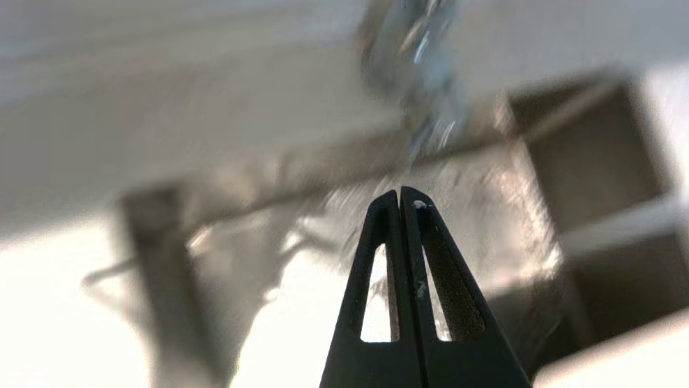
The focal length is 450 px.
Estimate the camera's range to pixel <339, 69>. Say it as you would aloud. Forty-three centimetres.
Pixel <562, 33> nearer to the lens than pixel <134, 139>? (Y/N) N.
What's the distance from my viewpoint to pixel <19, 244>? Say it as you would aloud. Thirty-six centimetres.
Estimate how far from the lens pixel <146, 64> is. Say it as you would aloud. Forty centimetres.
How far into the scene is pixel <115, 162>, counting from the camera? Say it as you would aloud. Thirty-nine centimetres.
